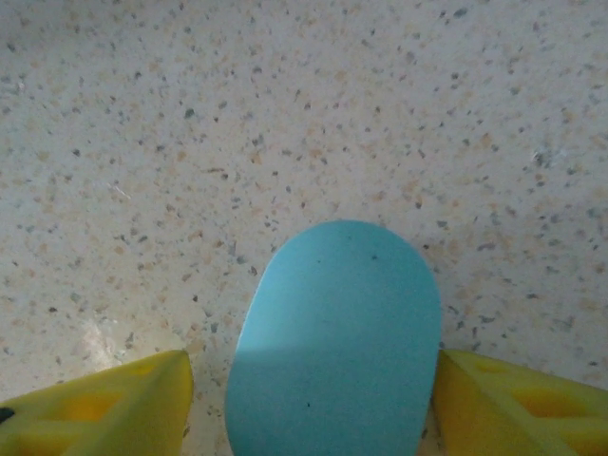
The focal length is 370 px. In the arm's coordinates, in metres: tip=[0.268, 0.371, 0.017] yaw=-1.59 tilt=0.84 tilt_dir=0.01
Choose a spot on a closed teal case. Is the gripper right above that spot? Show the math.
Closed teal case: pixel (332, 332)
Where the gripper would land: (310, 369)
Error right in the picture ≈ 0.005 m
Error up in the picture ≈ 0.006 m
Picture right, in the arm's axes = (cos(yaw), sin(yaw)) = (cos(-1.59), sin(-1.59)) = (-0.019, -1.000)
Picture up, in the arm's axes = (-sin(yaw), cos(yaw)) = (1.000, -0.019)
Move = error right × picture right + error up × picture up = 0.005 × (-0.019, -1.000) + 0.006 × (1.000, -0.019) = (0.006, -0.005) m
Goal = tip + move = (0.268, 0.371) + (0.006, -0.005) = (0.274, 0.366) m
Distance to move = √(0.006² + (-0.005)²) = 0.008 m
Lined up (within 0.02 m)? 0.008 < 0.02, so yes
